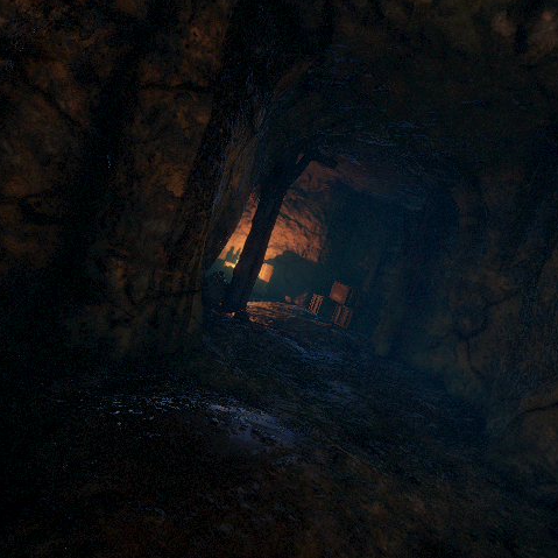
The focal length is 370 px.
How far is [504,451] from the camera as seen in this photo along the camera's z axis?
497 centimetres

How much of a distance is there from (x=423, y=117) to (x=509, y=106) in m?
1.25

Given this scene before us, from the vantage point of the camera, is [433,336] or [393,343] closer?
[433,336]

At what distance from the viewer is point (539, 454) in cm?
468

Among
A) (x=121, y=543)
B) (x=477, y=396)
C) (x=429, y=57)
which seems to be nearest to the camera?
(x=121, y=543)

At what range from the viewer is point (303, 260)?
13.5 m

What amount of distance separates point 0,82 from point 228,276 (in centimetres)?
959

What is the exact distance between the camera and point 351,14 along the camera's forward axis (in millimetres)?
4047

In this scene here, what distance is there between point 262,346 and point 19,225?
408cm

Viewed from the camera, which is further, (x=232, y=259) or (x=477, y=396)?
(x=232, y=259)

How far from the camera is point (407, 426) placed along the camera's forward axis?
540 cm

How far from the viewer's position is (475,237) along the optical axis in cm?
804

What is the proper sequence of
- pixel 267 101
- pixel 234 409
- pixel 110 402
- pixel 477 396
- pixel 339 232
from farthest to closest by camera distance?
pixel 339 232
pixel 477 396
pixel 267 101
pixel 234 409
pixel 110 402

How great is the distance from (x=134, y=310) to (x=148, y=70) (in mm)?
2535

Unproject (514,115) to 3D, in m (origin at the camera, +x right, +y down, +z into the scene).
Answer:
(3.23, -2.26, 5.17)

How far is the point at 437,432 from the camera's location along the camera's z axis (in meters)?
5.63

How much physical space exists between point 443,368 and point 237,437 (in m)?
7.07

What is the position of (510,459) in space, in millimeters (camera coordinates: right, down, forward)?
(2773, 2151, 4865)

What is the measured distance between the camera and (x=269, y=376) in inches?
202

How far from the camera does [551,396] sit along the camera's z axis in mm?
4908

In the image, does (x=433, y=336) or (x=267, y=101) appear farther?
(x=433, y=336)

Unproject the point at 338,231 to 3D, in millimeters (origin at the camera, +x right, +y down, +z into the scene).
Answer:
(2087, -1743, 13372)

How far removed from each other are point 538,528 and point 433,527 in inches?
60.0
